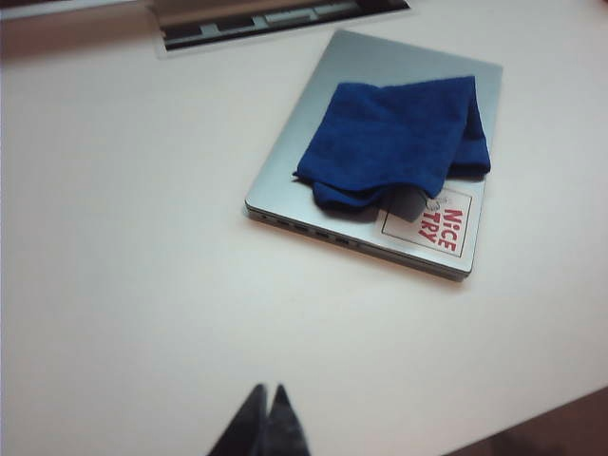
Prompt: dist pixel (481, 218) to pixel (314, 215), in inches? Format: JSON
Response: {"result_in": 6.9}

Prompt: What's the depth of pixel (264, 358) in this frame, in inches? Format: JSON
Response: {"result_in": 14.4}

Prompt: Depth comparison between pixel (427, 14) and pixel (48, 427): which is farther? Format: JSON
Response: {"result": "pixel (427, 14)"}

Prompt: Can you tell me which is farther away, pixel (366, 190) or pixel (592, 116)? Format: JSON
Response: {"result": "pixel (592, 116)"}

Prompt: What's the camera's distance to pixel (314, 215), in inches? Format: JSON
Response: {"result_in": 16.8}

